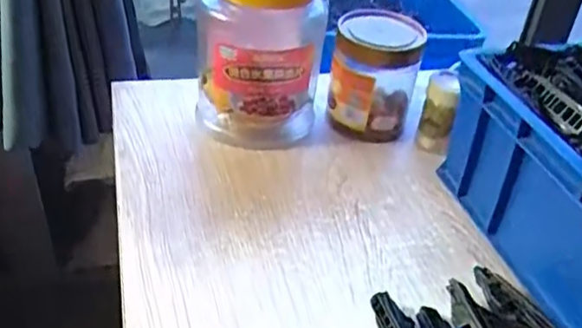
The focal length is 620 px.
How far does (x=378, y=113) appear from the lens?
0.617m

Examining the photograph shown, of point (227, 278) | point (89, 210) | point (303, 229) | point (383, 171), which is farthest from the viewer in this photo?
point (89, 210)

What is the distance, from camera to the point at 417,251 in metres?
0.502

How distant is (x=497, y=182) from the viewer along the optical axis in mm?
505

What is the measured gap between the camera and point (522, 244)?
49.7cm

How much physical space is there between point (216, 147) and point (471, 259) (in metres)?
0.253

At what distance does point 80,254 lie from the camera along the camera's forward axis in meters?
1.427

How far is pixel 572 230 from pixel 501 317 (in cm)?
8.7

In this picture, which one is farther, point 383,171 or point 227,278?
point 383,171

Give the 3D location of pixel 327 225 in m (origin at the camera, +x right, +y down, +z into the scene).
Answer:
(0.031, 0.051, 0.521)

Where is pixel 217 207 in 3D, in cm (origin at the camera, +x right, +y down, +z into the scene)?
(-6.2, 3.7, 53.0)

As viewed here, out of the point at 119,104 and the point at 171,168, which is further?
the point at 119,104

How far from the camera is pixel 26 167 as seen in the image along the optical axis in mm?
1214

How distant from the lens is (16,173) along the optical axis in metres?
1.207

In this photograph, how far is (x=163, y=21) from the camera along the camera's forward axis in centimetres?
114.5

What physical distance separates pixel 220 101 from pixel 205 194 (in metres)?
0.094

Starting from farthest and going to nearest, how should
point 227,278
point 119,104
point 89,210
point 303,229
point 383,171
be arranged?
point 89,210 → point 119,104 → point 383,171 → point 303,229 → point 227,278

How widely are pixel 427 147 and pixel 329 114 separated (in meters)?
0.105

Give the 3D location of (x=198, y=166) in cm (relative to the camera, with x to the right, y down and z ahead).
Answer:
(-8.5, 0.2, 57.1)

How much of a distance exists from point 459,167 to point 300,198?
0.143 m

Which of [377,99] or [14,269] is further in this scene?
[14,269]

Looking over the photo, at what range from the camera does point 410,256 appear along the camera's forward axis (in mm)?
498

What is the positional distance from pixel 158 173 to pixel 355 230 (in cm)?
17.6
